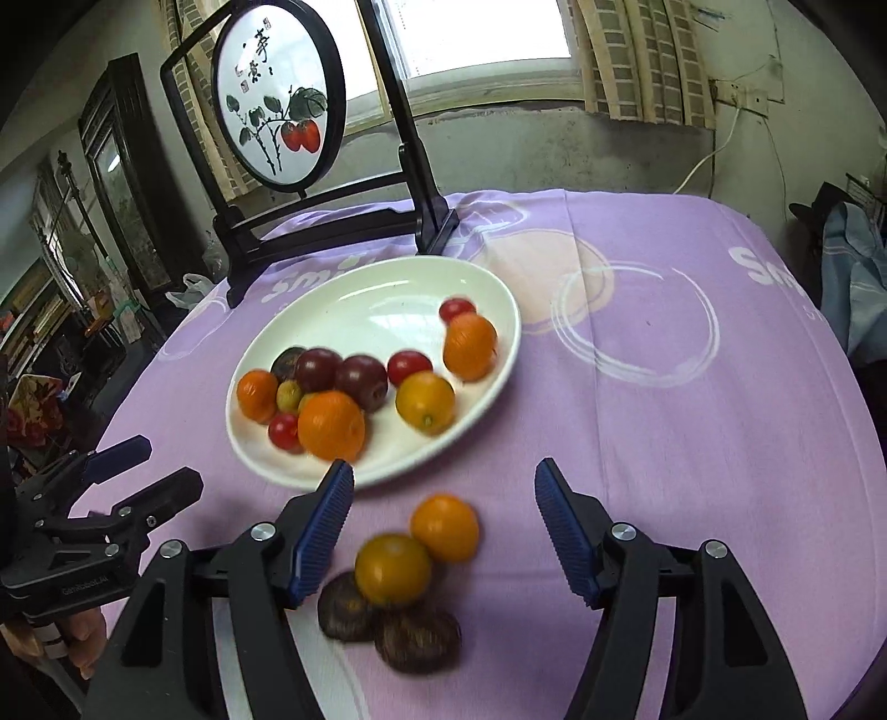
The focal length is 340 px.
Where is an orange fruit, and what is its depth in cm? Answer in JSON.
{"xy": [331, 418], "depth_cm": 19.6}
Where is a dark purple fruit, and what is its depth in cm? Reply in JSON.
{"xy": [361, 376], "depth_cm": 22.5}
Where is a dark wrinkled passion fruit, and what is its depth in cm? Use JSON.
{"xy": [420, 641], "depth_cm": 12.3}
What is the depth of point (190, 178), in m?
0.987
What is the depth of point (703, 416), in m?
0.175
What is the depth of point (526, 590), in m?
0.149
